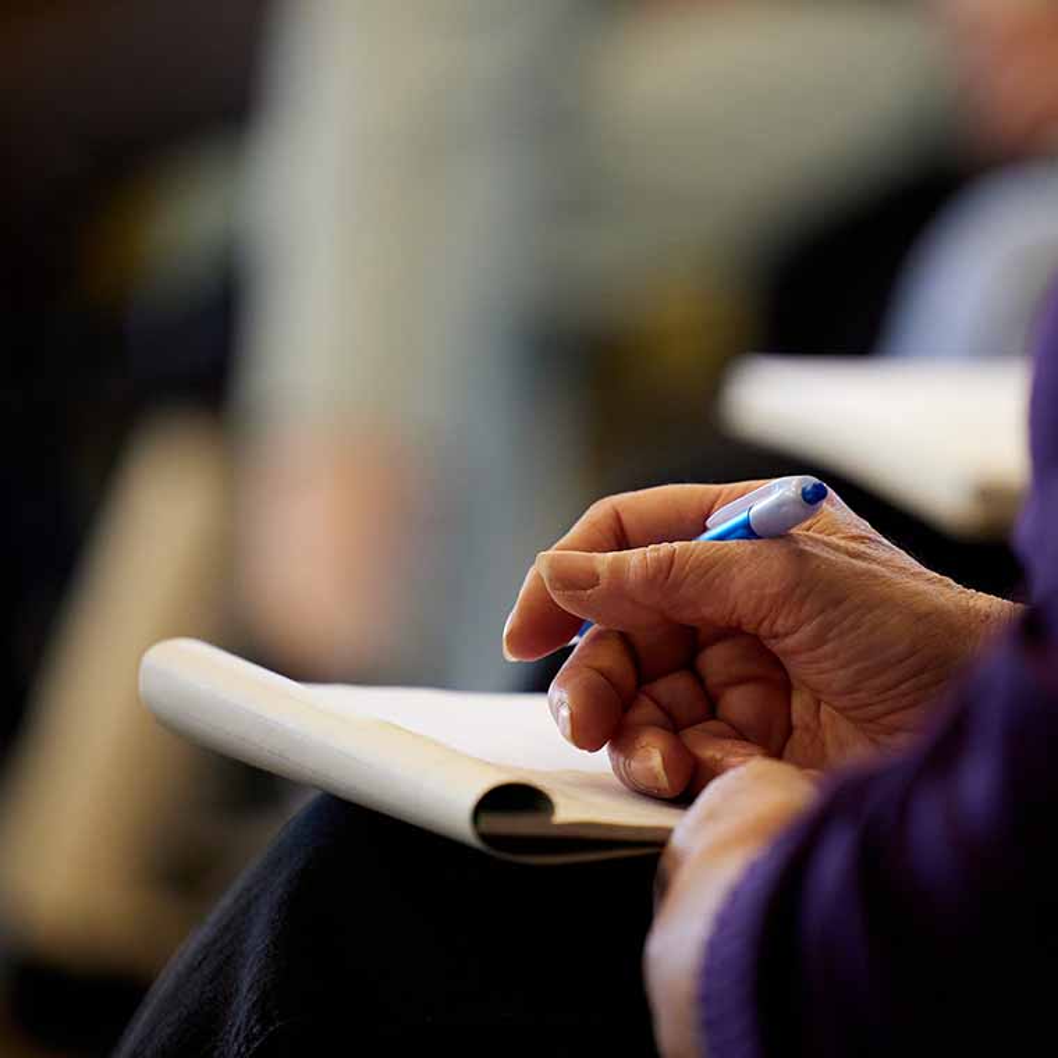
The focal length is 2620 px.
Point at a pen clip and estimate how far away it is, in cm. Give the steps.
Position in the image: (745, 501)
Edges: (706, 525), (795, 475)
Apparent span = sqrt((795 - 706)**2 + (525 - 475)**2) = 102 px
Real span ~ 3.4 cm
Depth = focal length * real span / apparent span = 2620 * 3.4 / 102 = 87.3 cm
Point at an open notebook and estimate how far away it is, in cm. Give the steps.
Position in the image: (411, 756)
Edges: (139, 677), (670, 827)
Apparent span = sqrt((670 - 139)**2 + (827 - 677)**2) = 552 px
Real span ~ 17.4 cm
Depth = focal length * real span / apparent span = 2620 * 17.4 / 552 = 82.6 cm
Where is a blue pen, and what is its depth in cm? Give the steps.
Position in the image: (759, 514)
Edges: (570, 642), (820, 483)
Apparent span = sqrt((820 - 570)**2 + (642 - 483)**2) = 296 px
Real span ~ 9.6 cm
Depth = focal length * real span / apparent span = 2620 * 9.6 / 296 = 85.0 cm
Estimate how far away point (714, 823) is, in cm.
76.3
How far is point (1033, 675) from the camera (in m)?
0.665
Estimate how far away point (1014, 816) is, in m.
0.662
